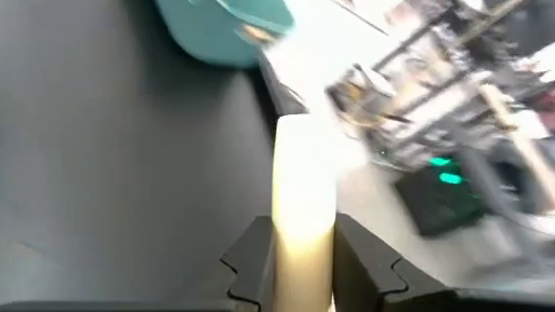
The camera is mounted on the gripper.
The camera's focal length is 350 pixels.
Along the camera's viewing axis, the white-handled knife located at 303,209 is 108 mm out.
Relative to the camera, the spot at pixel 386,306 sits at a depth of 61 mm.
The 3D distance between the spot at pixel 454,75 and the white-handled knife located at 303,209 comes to 3297 mm.
